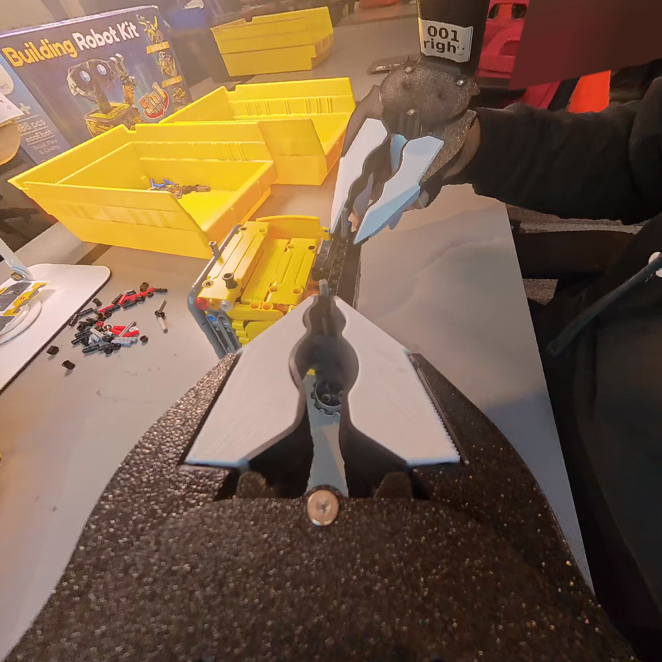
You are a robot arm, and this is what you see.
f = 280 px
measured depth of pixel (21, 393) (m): 0.28
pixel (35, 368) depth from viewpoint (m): 0.30
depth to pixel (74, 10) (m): 0.44
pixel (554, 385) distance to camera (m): 0.23
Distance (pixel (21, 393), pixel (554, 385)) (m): 0.51
